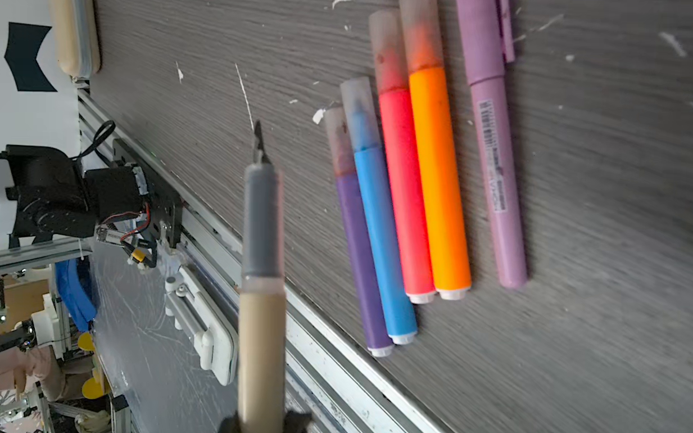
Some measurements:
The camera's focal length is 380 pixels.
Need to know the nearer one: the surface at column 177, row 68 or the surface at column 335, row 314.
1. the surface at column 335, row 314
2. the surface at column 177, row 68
1. the surface at column 335, row 314
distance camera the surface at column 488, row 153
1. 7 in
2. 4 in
1. 7 in
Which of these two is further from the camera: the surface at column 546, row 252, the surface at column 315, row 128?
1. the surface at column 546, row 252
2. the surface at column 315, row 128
2. the surface at column 315, row 128
